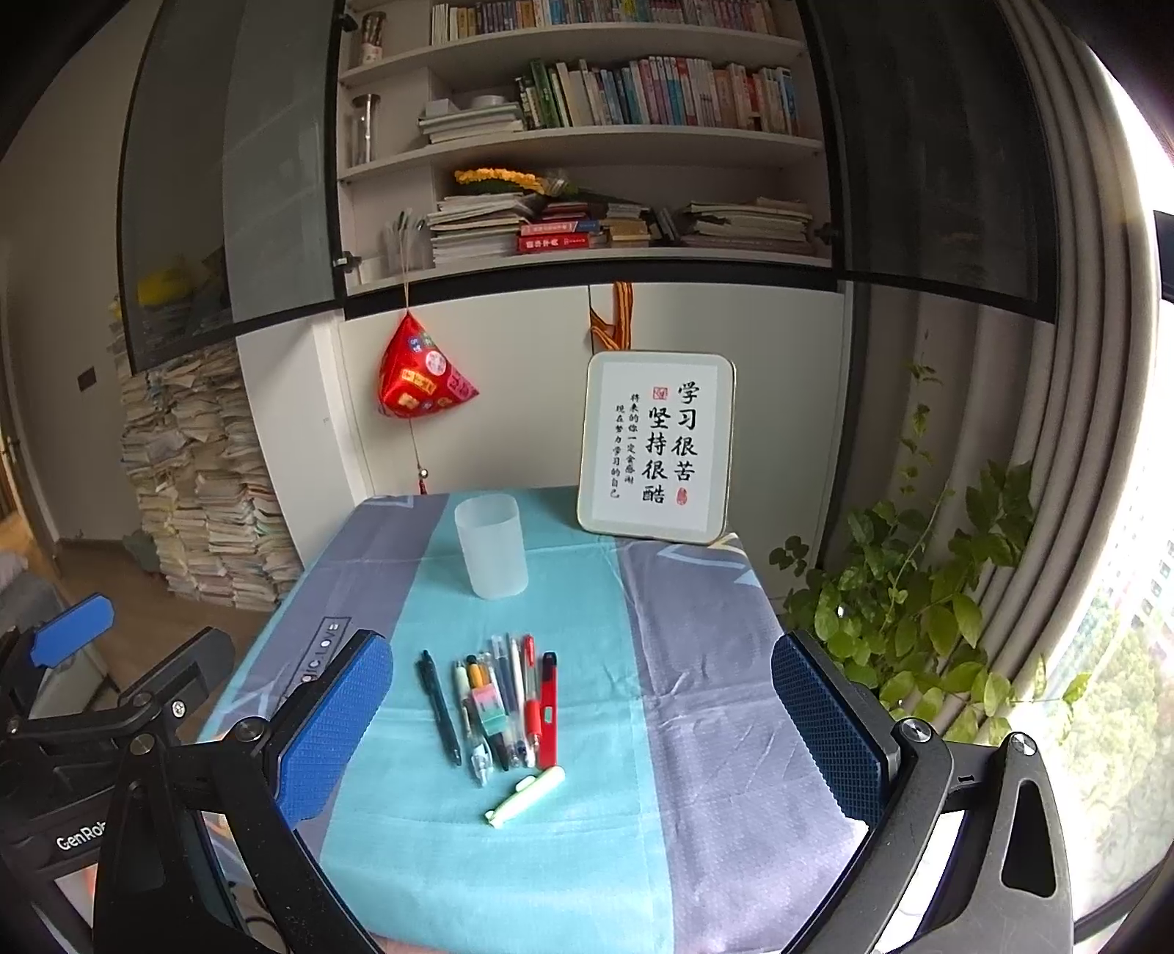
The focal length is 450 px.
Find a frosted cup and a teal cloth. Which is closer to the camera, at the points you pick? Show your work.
Frosted cup: pixel (499, 561), depth ≈ 47.2 cm
Teal cloth: pixel (413, 856), depth ≈ 23.0 cm
Depths: 23.0 < 47.2
Answer: teal cloth
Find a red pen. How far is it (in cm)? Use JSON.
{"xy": [548, 746], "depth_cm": 31.8}
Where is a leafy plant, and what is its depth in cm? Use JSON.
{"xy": [899, 621], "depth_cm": 54.1}
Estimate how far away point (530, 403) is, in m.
0.874
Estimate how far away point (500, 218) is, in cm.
75.6
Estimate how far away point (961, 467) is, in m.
0.539
